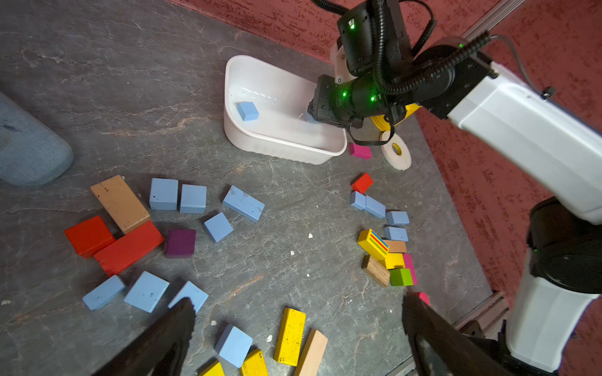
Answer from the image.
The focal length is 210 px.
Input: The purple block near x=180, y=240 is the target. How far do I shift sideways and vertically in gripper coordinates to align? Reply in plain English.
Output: It's 14.3 cm to the left and 8.3 cm down in the gripper's frame.
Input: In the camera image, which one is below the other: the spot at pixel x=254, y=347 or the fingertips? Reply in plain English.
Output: The spot at pixel x=254, y=347 appears below the fingertips in the camera image.
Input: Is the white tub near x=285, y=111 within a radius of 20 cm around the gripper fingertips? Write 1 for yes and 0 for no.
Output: 0
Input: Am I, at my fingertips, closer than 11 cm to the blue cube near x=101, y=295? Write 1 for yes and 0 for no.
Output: 0
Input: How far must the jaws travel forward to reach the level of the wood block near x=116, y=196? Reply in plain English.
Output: About 14.8 cm.
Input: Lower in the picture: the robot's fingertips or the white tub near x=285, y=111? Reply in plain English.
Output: The robot's fingertips are lower in the picture.
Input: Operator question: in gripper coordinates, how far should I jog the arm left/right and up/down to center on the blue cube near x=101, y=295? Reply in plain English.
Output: Aligning the claw with the blue cube near x=101, y=295 in the gripper's frame takes 19.2 cm to the left and 9.4 cm down.
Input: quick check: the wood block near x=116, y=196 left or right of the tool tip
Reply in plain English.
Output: I'm going with left.
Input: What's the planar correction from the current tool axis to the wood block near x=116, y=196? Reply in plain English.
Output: In the gripper's frame, pointing the fingers straight at the wood block near x=116, y=196 calls for a shift of 20.8 cm to the left and 3.0 cm down.
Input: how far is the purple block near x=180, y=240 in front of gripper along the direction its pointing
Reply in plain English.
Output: Still 13.9 cm.
